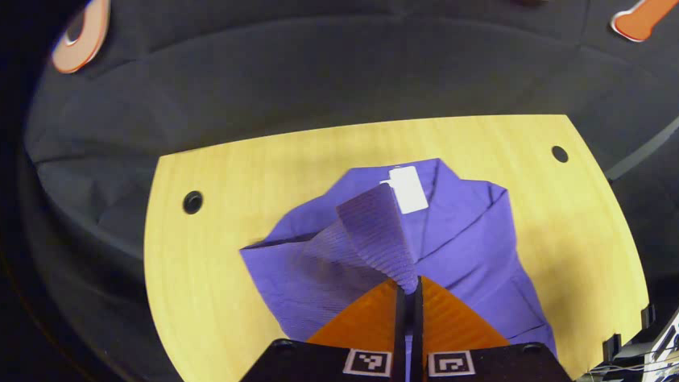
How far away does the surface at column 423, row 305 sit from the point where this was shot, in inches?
Approximately 4.2 in
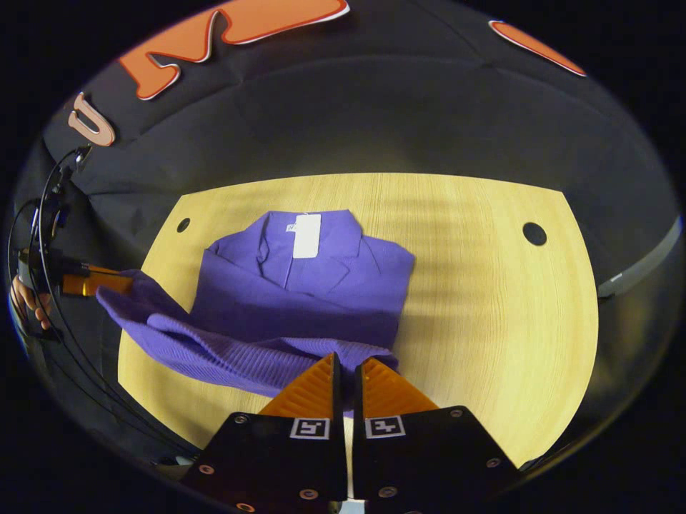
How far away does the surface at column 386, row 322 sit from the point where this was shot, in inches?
Approximately 11.7 in
